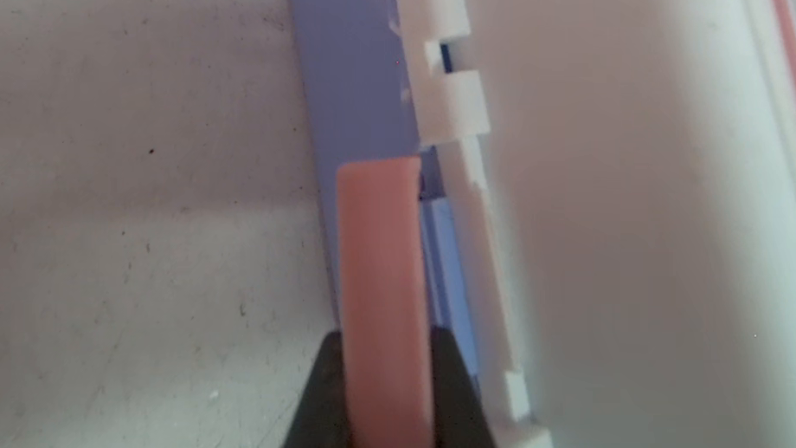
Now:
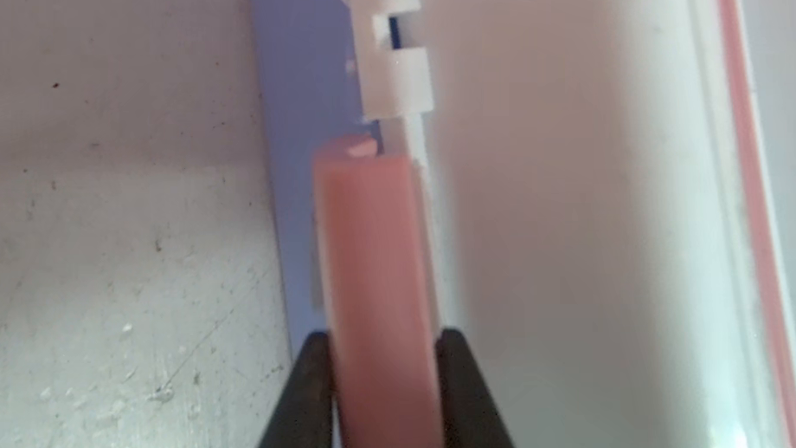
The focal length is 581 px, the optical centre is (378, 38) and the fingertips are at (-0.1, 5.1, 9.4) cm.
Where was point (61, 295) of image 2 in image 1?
[154, 358]
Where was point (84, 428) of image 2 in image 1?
out of view
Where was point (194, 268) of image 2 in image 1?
[276, 334]
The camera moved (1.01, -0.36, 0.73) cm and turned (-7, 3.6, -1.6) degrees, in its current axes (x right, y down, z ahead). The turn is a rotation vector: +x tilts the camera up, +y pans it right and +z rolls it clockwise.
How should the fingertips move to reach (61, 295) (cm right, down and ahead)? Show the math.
Same point in image 1: (154, 358)
Lens distortion: small
Without the rotation = (154, 358) rotated by (7, -3.6, 1.6) degrees = (117, 271)
Parallax in x = 117 - 61 = 56 px
Pixels from centre = 117 - 378 = -261 px
Depth = (focal length * move right - pixels from centre * move ahead) / parallax = (581 * 1.01 - (-261) * 0.73) / 56 = (586.81 - (-190.53)) / 56 = 777.34 / 56 = 13.9 cm
Right of the camera ≈ -7.6 cm
Down from the camera ≈ 5.8 cm
Offset = (right, down, depth) - fingertips = (-7.6, 5.8, 13.9) - (-0.1, 5.1, 9.4) = (-7.5, 0.7, 4.5) cm
Between the fingers? no
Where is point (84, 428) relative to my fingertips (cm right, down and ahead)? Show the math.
Same point in image 1: out of view, so can't triangulate
Depth by eye ≈ 14.1 cm
Right of the camera ≈ -7.2 cm
Down from the camera ≈ 8.9 cm
Offset = (right, down, depth) - fingertips = (-7.2, 8.9, 14.1) - (-0.1, 5.1, 9.4) = (-7.1, 3.8, 4.7) cm
Between the fingers? no
